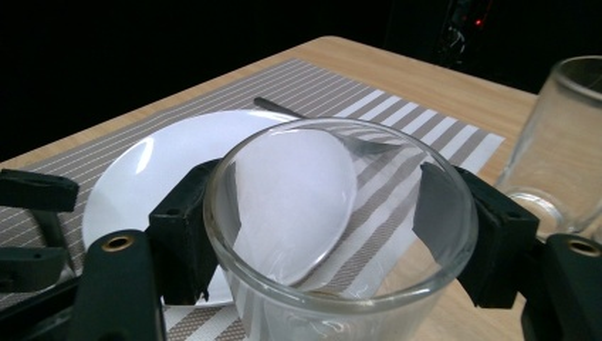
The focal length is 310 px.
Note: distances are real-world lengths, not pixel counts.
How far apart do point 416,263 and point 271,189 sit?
0.055m

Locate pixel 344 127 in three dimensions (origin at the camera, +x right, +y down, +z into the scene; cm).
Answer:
(1.6, -1.5, 10.9)

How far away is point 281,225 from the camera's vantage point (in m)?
0.130

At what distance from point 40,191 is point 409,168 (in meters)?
0.209

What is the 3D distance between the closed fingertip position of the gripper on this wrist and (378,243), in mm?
36

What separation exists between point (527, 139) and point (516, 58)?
1.659 metres

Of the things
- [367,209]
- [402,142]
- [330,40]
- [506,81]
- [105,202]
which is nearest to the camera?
[402,142]

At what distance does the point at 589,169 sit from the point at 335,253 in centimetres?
14.3

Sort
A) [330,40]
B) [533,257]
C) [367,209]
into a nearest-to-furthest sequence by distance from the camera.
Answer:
[533,257] → [367,209] → [330,40]

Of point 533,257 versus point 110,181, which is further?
point 110,181

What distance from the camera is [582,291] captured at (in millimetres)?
53

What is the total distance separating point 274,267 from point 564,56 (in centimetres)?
161.8

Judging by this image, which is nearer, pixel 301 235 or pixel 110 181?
pixel 301 235

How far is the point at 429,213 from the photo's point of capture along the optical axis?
0.091m

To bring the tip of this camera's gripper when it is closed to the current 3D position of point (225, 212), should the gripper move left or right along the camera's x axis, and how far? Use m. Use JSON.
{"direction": "left", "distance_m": 0.029}

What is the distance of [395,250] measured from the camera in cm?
11.5

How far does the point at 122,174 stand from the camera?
0.819 feet

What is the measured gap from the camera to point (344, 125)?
108 millimetres

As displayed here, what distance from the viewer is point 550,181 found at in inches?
7.02

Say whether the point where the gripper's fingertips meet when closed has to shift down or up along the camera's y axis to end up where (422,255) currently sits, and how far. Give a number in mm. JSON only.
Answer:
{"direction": "down", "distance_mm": 19}

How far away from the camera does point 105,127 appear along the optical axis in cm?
33.2

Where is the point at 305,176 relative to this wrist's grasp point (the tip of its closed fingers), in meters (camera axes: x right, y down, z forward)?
(-0.006, -0.004, 0.009)

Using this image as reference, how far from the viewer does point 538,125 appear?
6.94 inches

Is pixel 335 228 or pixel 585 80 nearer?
pixel 335 228

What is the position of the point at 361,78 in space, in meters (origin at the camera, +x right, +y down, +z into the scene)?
(0.081, -0.121, 0.408)

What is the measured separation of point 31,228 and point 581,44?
5.463 feet

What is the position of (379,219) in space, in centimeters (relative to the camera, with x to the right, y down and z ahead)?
(3.2, 1.9, 12.3)
